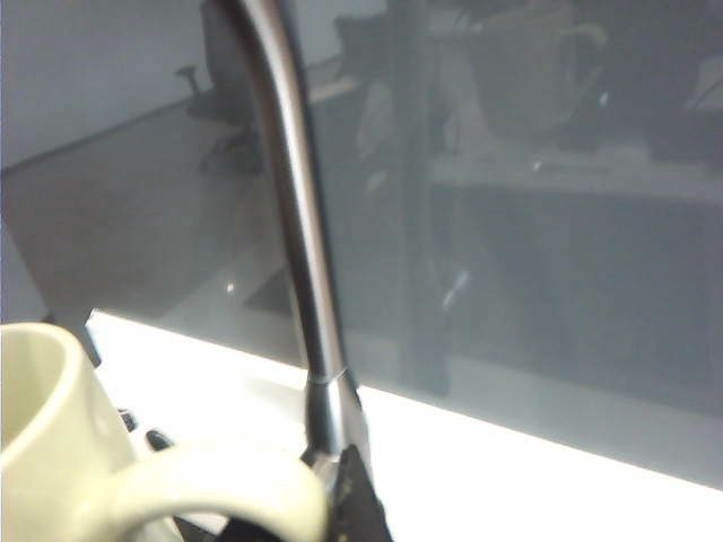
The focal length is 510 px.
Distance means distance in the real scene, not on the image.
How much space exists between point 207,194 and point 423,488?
0.878 feet

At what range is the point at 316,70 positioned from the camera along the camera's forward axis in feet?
0.921

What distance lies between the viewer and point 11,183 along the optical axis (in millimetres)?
469

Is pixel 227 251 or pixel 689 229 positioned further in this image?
pixel 227 251

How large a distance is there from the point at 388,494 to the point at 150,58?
0.341 meters

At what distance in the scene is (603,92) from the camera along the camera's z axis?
8.93 inches

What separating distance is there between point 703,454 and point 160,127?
1.310ft

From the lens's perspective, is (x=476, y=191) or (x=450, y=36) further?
(x=476, y=191)

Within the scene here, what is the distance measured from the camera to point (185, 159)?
360 millimetres

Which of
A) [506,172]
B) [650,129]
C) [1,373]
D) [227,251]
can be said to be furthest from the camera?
[227,251]

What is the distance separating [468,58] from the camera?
244 mm

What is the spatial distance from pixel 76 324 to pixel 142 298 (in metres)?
0.146

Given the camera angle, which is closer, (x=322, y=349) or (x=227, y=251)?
(x=322, y=349)

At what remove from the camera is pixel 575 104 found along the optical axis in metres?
0.234

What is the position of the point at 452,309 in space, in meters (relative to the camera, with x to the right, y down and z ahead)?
(0.054, 0.026, 0.327)

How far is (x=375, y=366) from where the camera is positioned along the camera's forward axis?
0.389 metres

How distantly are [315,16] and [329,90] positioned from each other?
37 mm

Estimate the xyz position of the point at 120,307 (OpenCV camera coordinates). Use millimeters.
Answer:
(-242, 37, 504)

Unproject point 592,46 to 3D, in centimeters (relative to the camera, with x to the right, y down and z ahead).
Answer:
(9.5, -9.5, 22.0)

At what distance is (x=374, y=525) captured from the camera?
0.265ft

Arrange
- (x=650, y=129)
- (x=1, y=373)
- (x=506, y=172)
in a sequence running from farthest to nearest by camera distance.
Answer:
(x=506, y=172) > (x=650, y=129) > (x=1, y=373)

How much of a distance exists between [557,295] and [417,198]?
96mm

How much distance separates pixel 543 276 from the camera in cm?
28.7
